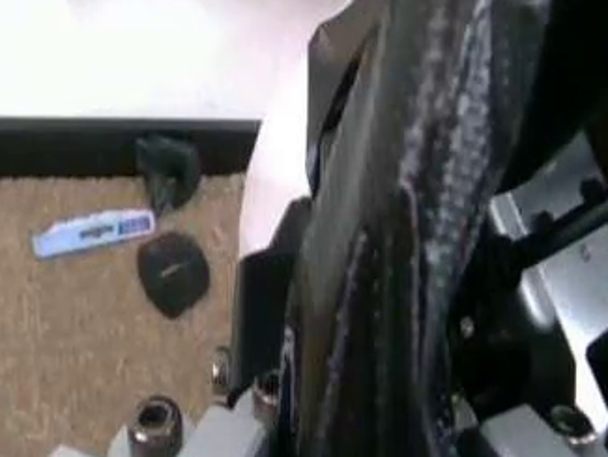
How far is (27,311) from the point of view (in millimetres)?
485

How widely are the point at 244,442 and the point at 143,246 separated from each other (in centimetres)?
48.5

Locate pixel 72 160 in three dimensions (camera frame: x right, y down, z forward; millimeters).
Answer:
(-213, -47, 544)

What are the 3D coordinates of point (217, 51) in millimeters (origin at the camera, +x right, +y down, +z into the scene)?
(-75, -114, 523)

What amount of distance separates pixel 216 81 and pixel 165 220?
0.109m

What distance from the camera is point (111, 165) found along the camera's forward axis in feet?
1.844

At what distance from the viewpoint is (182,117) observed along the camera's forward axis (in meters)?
0.560

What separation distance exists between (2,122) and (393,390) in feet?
1.675

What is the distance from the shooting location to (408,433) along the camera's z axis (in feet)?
0.236

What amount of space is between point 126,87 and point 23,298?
160 millimetres

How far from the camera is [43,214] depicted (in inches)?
20.92

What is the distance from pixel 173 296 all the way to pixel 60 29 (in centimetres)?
19.1

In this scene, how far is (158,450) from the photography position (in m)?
0.092

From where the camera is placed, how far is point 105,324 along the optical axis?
50.3cm

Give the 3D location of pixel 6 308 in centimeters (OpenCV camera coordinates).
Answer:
(-24.4, 4.9, 48.1)

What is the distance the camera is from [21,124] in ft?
1.662

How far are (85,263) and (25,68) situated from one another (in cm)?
13.3

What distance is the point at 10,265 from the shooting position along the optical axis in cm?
50.0
